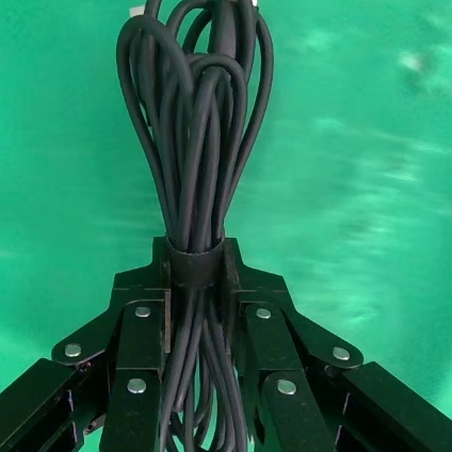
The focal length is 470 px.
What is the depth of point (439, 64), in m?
0.17
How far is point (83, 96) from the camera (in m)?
0.19
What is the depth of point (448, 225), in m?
0.18
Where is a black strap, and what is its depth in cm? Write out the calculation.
Location: (196, 269)
Opposite edges: (171, 264), (221, 264)
Size in pixels = 221 - 171 = 50 px
Real size ≈ 1.6 cm
Distance from the camera = focal length * real size / size in pixels = 470 * 1.6 / 50 = 15.0 cm
